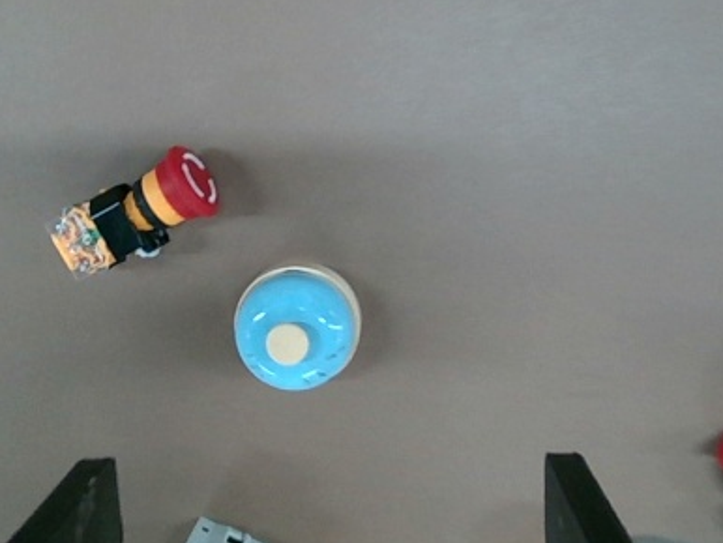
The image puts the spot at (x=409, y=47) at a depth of 349 mm.
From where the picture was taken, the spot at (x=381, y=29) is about 348 mm away.
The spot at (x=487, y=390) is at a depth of 387 mm.
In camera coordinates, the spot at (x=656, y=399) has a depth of 382 mm.
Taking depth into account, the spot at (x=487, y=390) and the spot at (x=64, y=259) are 223 mm apart.
